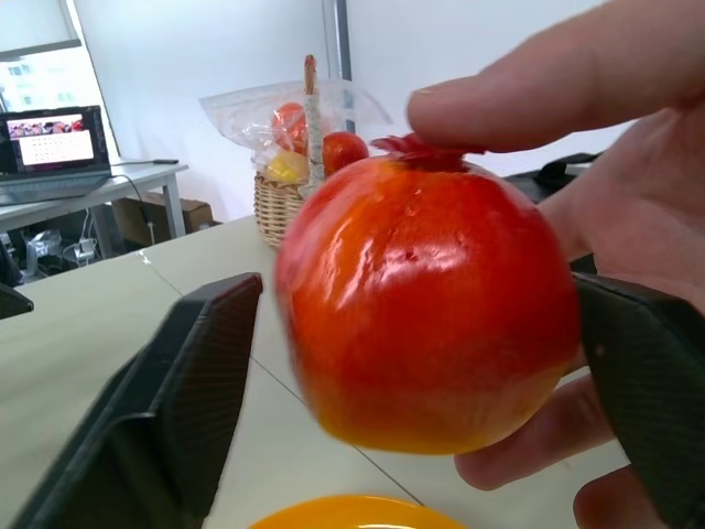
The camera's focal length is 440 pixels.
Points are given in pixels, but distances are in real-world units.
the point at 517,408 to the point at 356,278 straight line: 4.2 cm.
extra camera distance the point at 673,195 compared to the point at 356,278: 2.1 cm.
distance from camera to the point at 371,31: 90.4 cm.
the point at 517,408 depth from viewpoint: 8.7 cm.
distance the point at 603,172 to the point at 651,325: 6.9 cm.
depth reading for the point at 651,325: 7.2 cm.
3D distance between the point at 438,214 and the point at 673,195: 6.3 cm.
